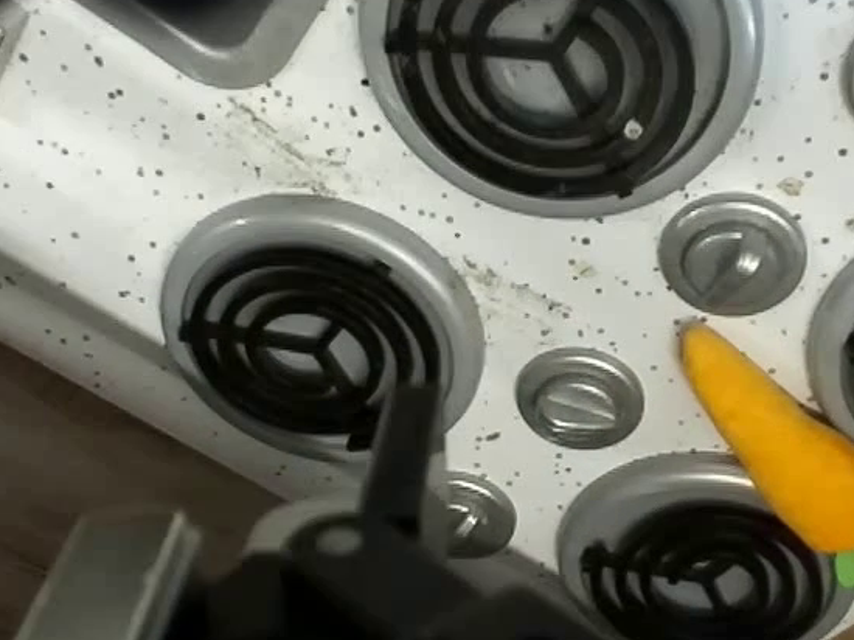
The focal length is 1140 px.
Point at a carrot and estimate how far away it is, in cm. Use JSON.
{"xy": [784, 445], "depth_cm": 44.3}
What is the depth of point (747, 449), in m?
0.449
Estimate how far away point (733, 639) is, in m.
0.527
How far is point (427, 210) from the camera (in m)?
0.435
